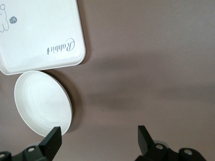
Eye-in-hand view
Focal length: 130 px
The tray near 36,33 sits 31.8 centimeters from the camera.
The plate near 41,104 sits 38.3 centimeters from the camera.
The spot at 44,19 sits 30.0 centimeters from the camera.
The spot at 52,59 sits 32.2 centimeters from the camera.
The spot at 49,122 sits 39.1 centimeters from the camera.
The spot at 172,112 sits 25.8 centimeters from the camera.
